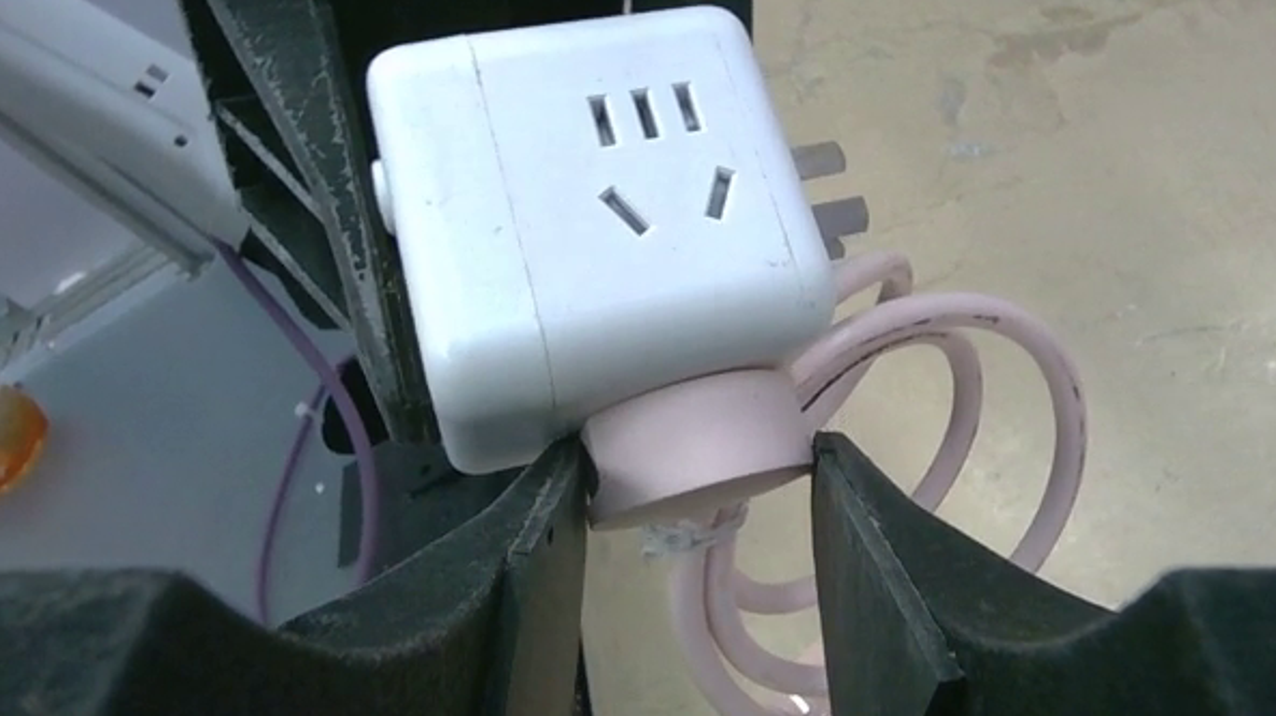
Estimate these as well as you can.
Looking at the plug, how wide is it (mm)? A rough figure will do. Reply in plain English.

The plug is roughly 55 millimeters across.

